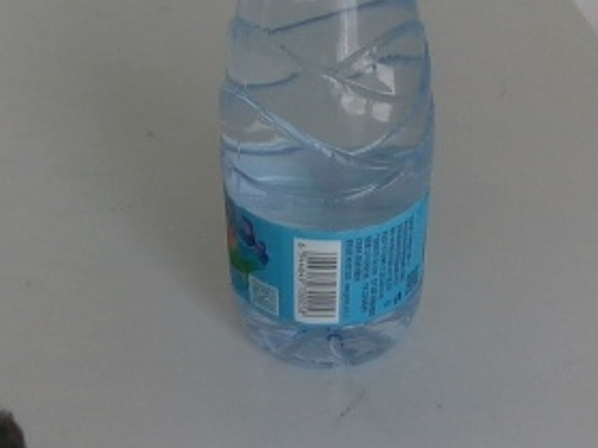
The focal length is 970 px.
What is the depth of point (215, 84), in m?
0.48
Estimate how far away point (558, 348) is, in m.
0.33
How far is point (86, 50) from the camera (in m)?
0.51
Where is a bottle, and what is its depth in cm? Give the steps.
Location: (329, 65)
Edge pixels: (221, 99), (431, 99)
Apparent span = 431 - 221 = 210 px
True span ≈ 6.1 cm
Depth = focal length × true span / apparent span = 970 × 6.1 / 210 = 28.2 cm
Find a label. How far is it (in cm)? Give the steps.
Location: (320, 279)
Edge pixels: (230, 261), (423, 261)
Apparent span = 423 - 230 = 193 px
True span ≈ 6.1 cm
Depth = focal length × true span / apparent span = 970 × 6.1 / 193 = 30.7 cm
